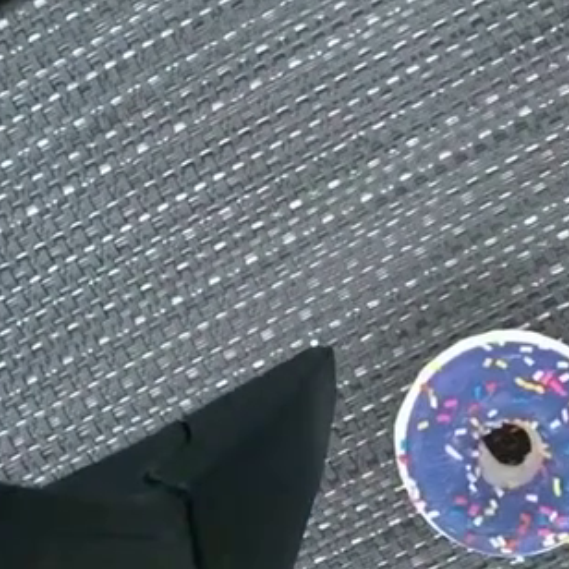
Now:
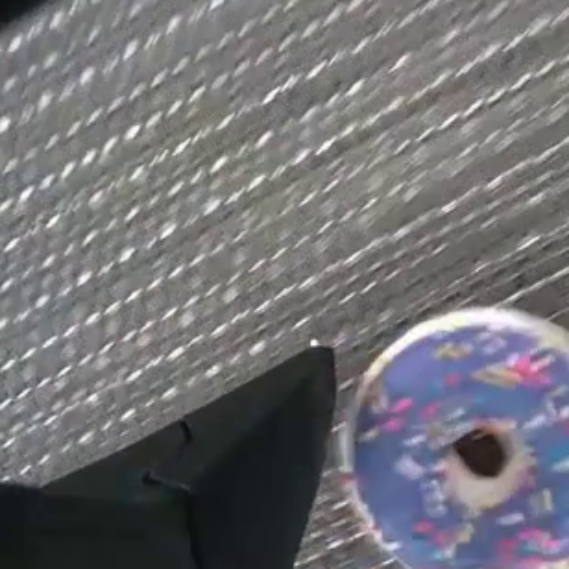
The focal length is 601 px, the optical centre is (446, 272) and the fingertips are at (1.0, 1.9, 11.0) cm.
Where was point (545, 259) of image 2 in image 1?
out of view
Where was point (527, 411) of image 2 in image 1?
[546, 415]
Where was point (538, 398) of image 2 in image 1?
[555, 406]
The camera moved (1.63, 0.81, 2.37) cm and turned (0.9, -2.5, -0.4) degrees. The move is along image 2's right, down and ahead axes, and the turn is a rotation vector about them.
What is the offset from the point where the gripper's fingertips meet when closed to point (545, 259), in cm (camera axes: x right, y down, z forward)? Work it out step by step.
Match in image 1: out of view, so can't triangulate
Depth by eye ≈ 11.9 cm
Right of the camera = (x − centre x) × depth ÷ focal length = (545 − 446) × 11.9 ÷ 601 = 2.0 cm
Down from the camera = (y − centre y) × depth ÷ focal length = (259 − 272) × 11.9 ÷ 601 = -0.3 cm
From the fingertips = (right, down, depth) − fingertips = (2.0, -0.3, 11.9) − (1.0, 1.9, 11.0) = (1.0, -2.2, 0.9) cm
Would closing now pinch that exact spot? no
